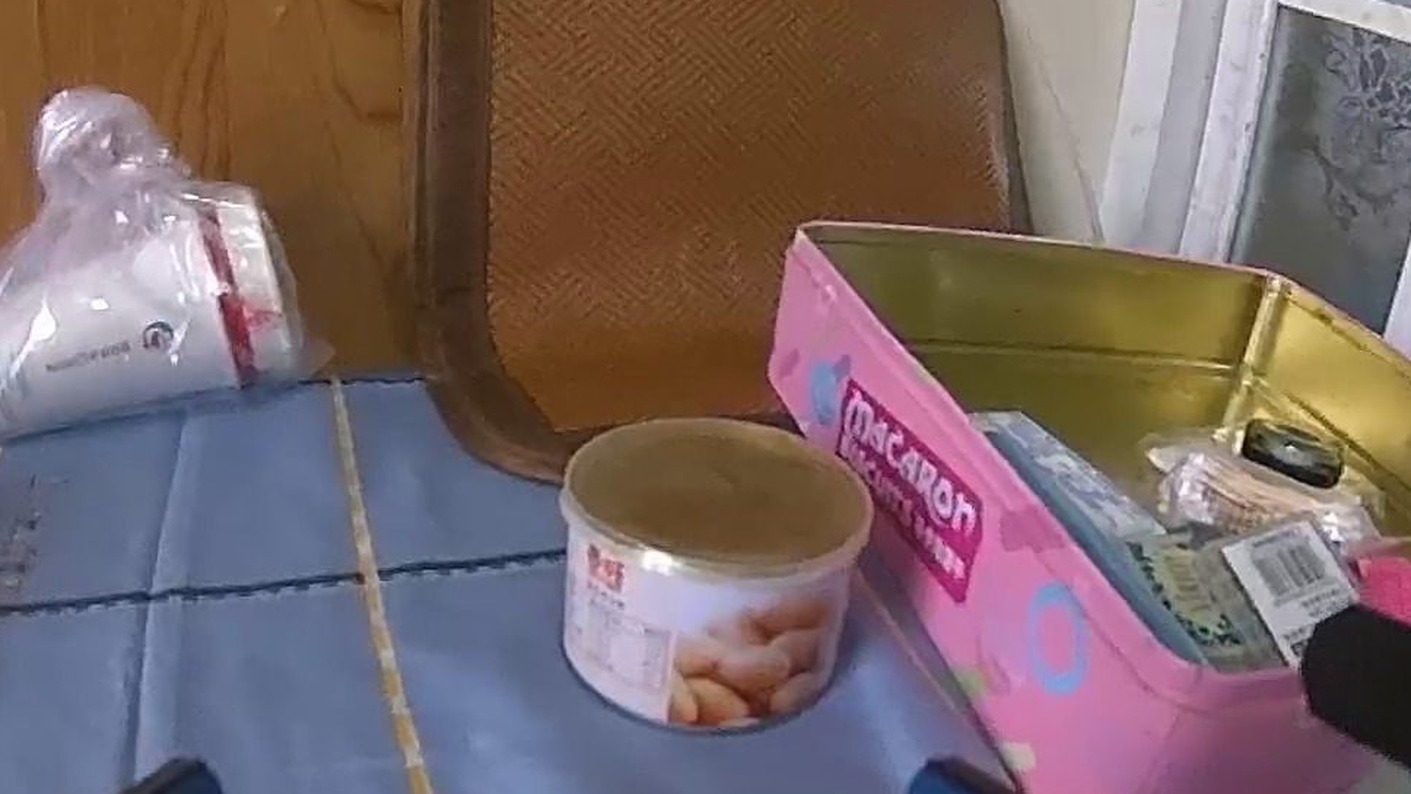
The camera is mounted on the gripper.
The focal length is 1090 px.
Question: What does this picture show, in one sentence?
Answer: It shows a lidded round food can beside an open pink macaron tin on a blue surface, with a plastic-wrapped white container to the left and a brown chair back behind.

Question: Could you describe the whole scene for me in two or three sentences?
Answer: A round can with a gold-coloured lid and a picture of nut-like food on its label stands on a blue covered surface, next to an open pink macaron biscuit tin holding small packaged items. On the left, a white cylindrical container wrapped in clear plastic lies on its side. Behind them are a brown woven-textured chair back, a wooden panel and part of a white-framed window or door.

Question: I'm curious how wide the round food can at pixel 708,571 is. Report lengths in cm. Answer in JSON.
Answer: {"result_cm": 7.8}

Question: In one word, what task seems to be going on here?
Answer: Grasping

